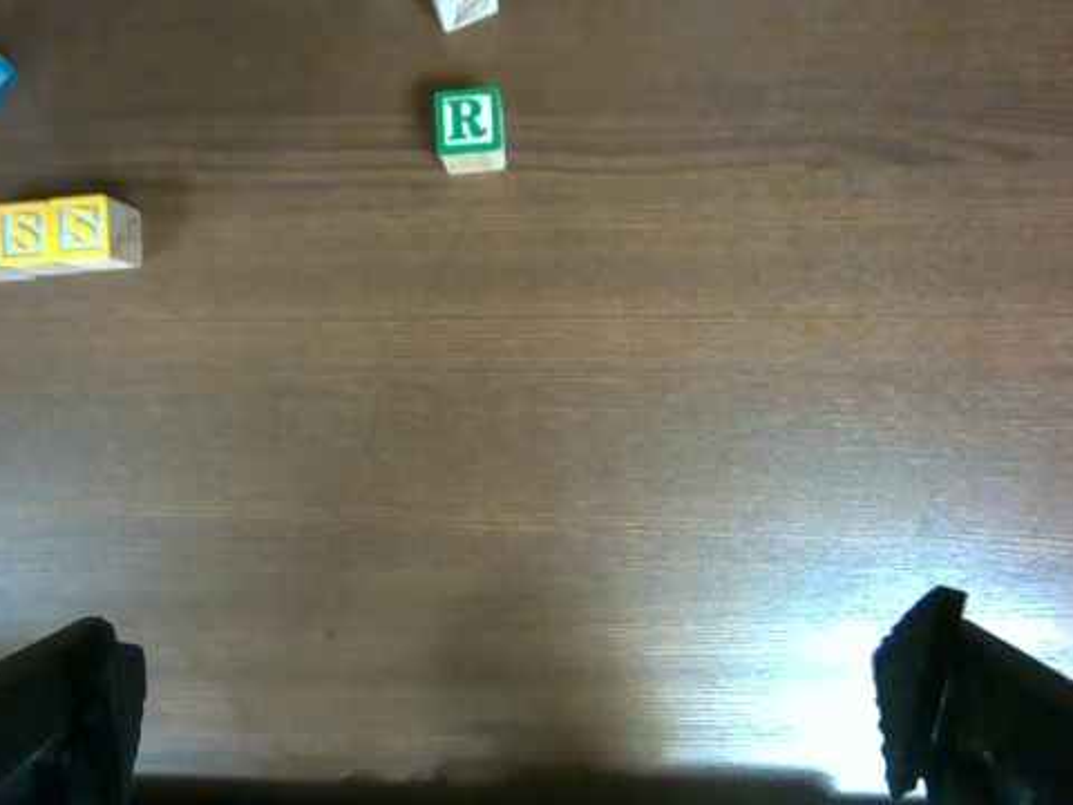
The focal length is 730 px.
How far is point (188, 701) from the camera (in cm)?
38.6
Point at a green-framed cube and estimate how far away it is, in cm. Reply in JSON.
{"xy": [470, 126], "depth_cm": 33.8}
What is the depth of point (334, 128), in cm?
37.4
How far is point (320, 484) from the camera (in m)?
0.378
